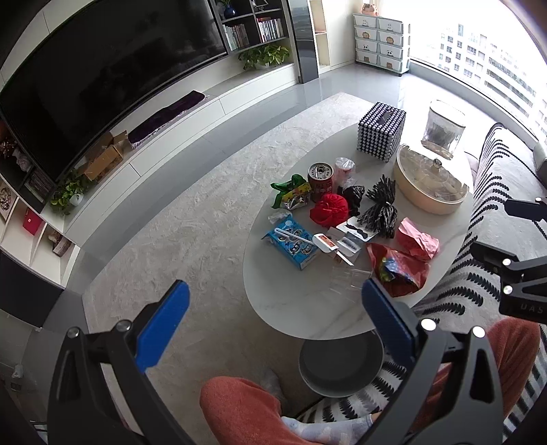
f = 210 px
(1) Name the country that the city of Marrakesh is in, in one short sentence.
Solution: Marrakesh is in Morocco.
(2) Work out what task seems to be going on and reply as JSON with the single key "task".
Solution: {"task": "clearing up the items scattered on the table"}
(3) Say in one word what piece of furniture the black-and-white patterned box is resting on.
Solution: Table
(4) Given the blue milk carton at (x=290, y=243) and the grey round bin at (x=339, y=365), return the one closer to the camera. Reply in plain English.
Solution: The blue milk carton is closer.
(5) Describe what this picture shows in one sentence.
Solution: A pair of grippers with blue pads is held out in a living room, in front of a pale table covered with assorted packets, a can and other small items.
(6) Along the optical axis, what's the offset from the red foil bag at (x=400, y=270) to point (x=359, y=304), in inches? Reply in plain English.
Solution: 2.3 inches, approximately.
